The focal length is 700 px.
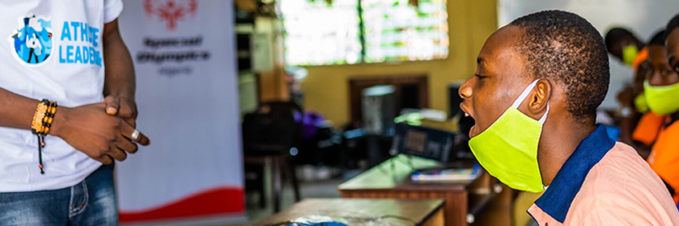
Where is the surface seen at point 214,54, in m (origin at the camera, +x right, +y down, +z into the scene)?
(-0.86, -0.40, 4.81)

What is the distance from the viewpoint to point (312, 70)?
377 inches

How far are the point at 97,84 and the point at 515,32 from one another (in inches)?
37.4

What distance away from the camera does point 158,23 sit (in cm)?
471

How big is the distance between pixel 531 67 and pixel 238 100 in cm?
433

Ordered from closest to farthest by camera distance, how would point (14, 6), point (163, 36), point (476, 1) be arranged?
1. point (14, 6)
2. point (163, 36)
3. point (476, 1)

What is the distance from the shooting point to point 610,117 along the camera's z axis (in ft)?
16.5

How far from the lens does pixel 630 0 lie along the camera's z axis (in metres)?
6.53

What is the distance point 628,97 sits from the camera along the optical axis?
15.7 feet

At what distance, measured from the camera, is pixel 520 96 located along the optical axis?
1186mm

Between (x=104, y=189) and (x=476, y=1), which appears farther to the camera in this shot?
(x=476, y=1)

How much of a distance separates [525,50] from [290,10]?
27.9ft

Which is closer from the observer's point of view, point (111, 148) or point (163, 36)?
point (111, 148)

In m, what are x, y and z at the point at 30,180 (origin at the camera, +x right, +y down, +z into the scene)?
(-0.64, 0.14, 1.45)

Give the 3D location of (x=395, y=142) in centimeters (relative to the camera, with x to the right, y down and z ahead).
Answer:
(27, 14, 335)

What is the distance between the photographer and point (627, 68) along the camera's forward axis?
21.4ft

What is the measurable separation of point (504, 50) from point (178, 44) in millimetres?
3846

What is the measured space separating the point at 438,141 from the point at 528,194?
5.21 ft

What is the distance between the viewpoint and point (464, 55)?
30.0 feet

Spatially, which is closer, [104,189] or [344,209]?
[104,189]

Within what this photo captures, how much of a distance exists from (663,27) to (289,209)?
5.22m

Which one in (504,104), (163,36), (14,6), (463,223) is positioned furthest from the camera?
(163,36)

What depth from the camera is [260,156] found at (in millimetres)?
5184
